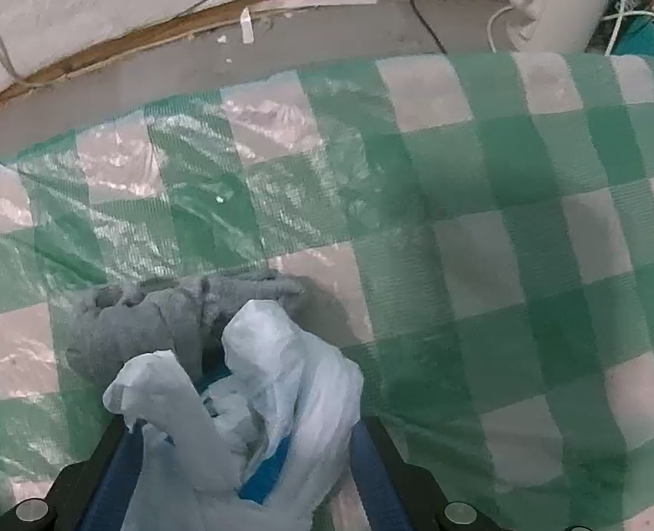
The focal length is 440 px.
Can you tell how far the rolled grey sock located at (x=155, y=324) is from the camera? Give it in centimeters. Maybe 11.5 centimeters.
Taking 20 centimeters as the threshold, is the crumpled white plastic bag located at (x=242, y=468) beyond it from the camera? no
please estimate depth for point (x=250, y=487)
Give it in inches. Roughly 4.1 inches.
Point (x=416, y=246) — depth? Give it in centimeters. Maybe 15.5 centimeters.
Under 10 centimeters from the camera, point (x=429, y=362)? no
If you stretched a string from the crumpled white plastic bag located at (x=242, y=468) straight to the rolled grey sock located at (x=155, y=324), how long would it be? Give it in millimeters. I get 46 millimeters.
